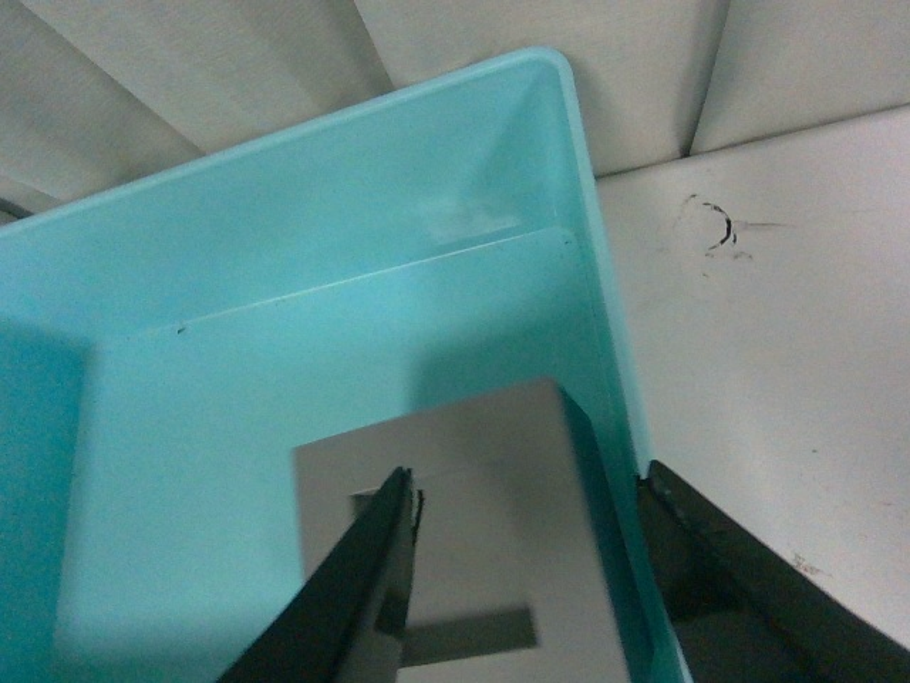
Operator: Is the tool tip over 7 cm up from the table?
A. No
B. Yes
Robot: B
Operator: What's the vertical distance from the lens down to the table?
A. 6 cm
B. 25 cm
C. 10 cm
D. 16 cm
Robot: B
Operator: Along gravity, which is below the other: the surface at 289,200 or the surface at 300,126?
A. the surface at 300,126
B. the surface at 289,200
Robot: B
